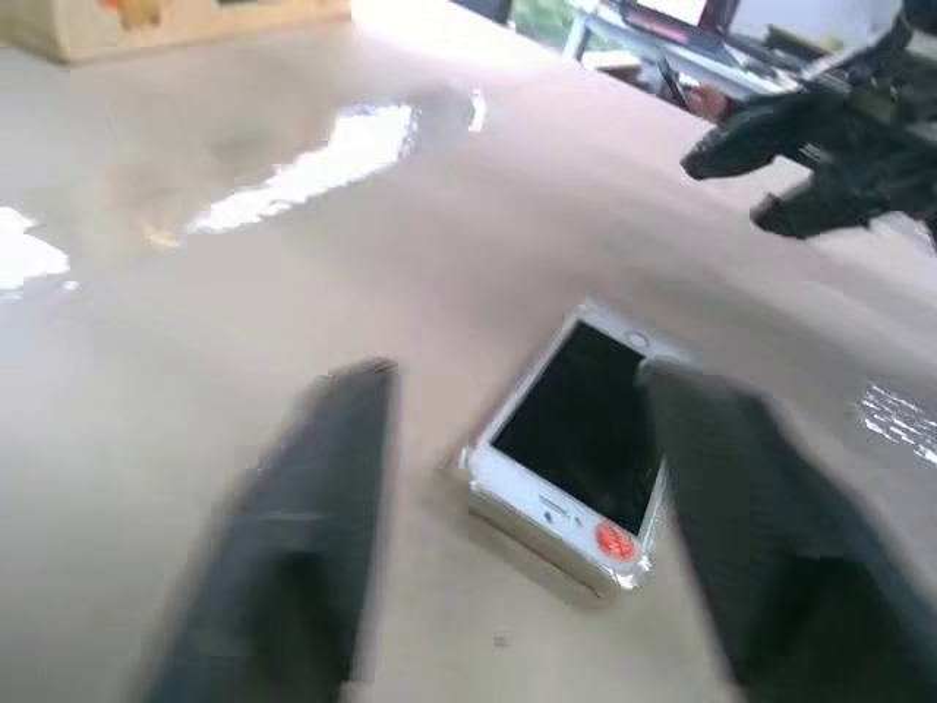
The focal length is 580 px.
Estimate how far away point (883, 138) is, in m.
0.227
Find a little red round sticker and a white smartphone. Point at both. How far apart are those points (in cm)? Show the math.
Little red round sticker: pixel (617, 545), depth ≈ 15.5 cm
White smartphone: pixel (567, 472), depth ≈ 16.8 cm
Difference in the image plane ≈ 2.0 cm
Depth difference = 16.8 - 15.5 = 1.3 cm
Total distance = sqrt(difference in the image plane^2 + depth difference^2) = sqrt(2.0^2 + 1.3^2) = 2.4 cm
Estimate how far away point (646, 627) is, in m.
0.143
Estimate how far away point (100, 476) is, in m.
0.128
